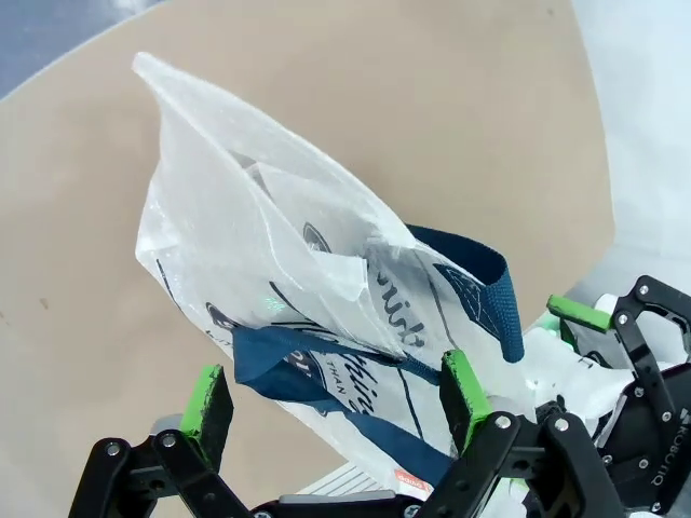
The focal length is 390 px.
Estimate depth: point [49, 295]. In centimeters, please. Roughly 30.5 centimetres.
Find the distance between point [583, 501] and the camera. In centimeters, please. Roughly 6.4 centimetres.
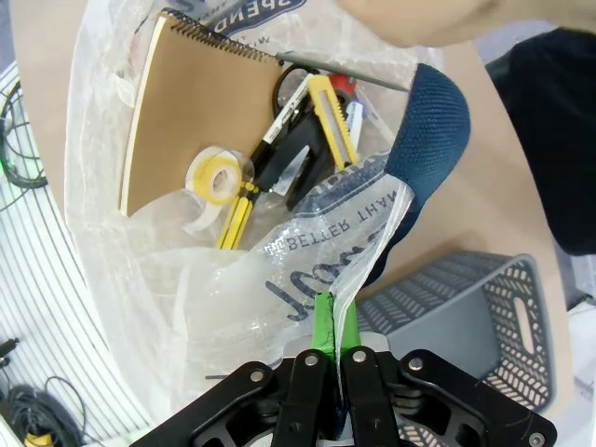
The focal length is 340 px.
Estimate depth: point [451, 293]. In centimeters, please. Roughly 27.5 centimetres.
Find the distance between point [180, 233] and the camera. In centimeters, please. Roughly 37.6 centimetres.
